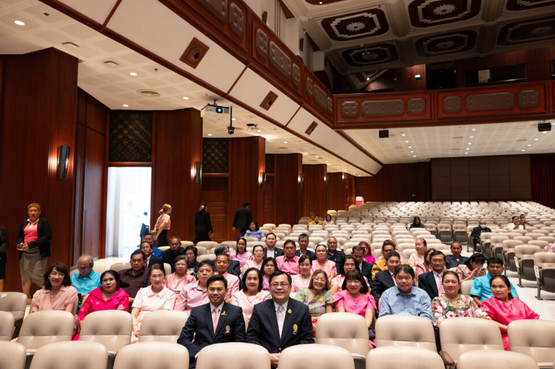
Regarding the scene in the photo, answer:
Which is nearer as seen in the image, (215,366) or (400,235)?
(215,366)

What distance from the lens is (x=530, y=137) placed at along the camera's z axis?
15.7 metres

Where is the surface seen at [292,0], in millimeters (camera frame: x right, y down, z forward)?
(427, -5270, 11076)

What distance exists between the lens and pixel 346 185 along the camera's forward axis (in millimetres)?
24472

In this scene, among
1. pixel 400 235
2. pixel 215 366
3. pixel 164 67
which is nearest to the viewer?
pixel 215 366

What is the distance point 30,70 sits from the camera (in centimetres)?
569

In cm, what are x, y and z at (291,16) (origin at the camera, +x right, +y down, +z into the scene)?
(44, -512, 1179)

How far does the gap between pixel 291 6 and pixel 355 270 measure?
953cm

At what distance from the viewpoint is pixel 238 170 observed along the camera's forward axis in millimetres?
12130

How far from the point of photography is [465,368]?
2.31 meters

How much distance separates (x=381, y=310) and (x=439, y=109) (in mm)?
10740

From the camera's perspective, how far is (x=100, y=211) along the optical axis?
8382mm

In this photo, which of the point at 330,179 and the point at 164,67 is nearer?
the point at 164,67

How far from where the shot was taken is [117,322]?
323 cm

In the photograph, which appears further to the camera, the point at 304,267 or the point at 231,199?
the point at 231,199

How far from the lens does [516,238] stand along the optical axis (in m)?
8.56

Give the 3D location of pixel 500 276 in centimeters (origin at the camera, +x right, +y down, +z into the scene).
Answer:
(215, 89, 370)

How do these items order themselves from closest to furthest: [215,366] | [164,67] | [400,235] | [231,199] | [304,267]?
[215,366], [304,267], [164,67], [400,235], [231,199]

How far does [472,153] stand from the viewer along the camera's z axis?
20558 mm

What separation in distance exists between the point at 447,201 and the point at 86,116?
63.7ft

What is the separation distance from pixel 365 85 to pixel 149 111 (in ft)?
42.1

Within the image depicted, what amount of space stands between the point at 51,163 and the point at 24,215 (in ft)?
2.82

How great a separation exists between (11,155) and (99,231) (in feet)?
10.4
